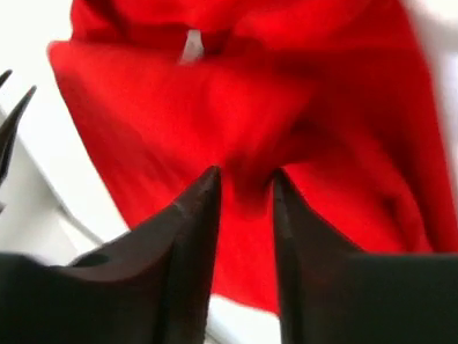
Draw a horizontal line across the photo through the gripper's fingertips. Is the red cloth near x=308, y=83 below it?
no
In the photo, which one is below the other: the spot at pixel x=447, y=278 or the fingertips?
the spot at pixel x=447, y=278
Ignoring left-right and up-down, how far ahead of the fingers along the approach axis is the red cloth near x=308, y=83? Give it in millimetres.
32mm
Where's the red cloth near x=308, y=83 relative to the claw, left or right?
right
